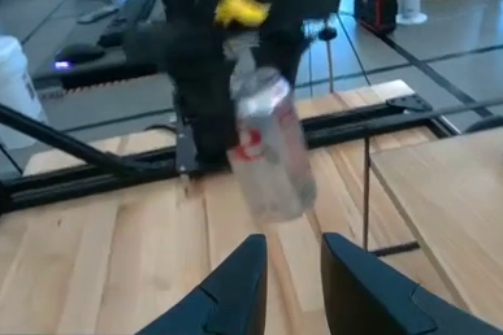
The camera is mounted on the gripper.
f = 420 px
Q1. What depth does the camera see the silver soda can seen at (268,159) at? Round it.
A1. 34 centimeters

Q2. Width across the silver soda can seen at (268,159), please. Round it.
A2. 6 centimeters

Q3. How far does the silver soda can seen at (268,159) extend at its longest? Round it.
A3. 13 centimeters

